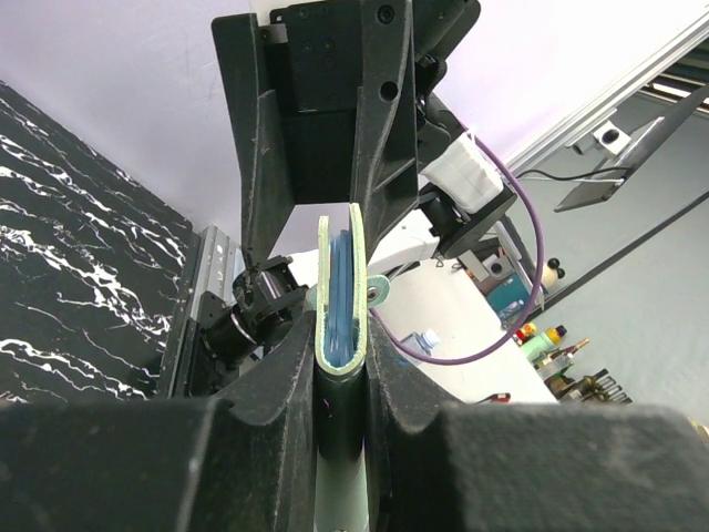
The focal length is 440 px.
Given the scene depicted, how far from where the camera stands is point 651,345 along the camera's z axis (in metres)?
2.40

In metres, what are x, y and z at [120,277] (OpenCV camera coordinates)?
(-0.267, 0.009, 0.509)

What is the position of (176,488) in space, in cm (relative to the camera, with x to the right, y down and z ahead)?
(-1.2, 1.5, 3.0)

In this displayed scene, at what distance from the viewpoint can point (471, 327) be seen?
8.796ft

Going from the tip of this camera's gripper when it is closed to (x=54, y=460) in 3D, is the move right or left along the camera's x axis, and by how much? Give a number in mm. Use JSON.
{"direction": "left", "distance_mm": 19}

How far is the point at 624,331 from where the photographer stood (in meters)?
2.51

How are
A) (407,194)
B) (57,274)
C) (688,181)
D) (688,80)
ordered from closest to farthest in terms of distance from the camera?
(407,194) → (57,274) → (688,181) → (688,80)

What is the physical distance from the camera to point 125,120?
645mm

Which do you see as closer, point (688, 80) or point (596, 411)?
point (596, 411)

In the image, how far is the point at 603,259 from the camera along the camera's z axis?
279.9 cm

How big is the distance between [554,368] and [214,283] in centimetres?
242.1

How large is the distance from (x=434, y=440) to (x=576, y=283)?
3133 millimetres

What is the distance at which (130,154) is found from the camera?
0.67 meters

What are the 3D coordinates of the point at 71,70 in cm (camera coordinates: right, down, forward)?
(-38.4, -27.8, 59.8)

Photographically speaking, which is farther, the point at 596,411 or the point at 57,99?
the point at 57,99

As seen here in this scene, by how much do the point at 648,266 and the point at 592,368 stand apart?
75.8 centimetres

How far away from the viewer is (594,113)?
74.8 centimetres

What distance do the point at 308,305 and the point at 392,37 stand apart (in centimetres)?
34.0

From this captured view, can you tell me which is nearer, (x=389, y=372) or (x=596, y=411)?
(x=596, y=411)

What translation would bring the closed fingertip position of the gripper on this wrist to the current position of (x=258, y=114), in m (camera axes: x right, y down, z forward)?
(-0.039, -0.091, 0.055)

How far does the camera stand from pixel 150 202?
0.67 meters

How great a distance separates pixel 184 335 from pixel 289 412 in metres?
0.51

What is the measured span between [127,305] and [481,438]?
527 mm

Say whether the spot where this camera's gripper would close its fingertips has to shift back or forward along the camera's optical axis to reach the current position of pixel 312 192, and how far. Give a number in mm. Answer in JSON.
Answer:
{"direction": "forward", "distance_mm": 101}

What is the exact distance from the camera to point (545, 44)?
682 mm

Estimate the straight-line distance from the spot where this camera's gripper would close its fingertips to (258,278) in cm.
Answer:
36.6

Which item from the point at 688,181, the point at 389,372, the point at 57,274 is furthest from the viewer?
the point at 688,181
